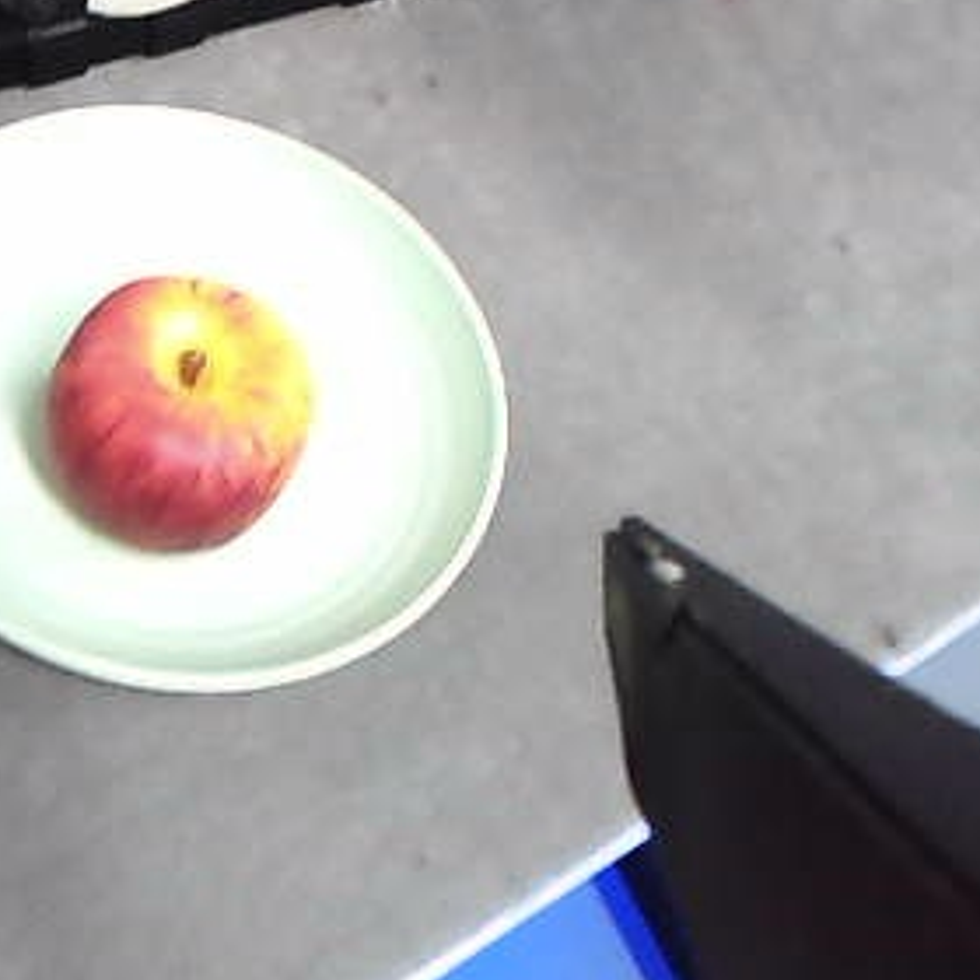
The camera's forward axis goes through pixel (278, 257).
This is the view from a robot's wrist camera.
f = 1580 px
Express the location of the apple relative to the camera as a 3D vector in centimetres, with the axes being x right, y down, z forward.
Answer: (-2.6, 3.3, 40.8)
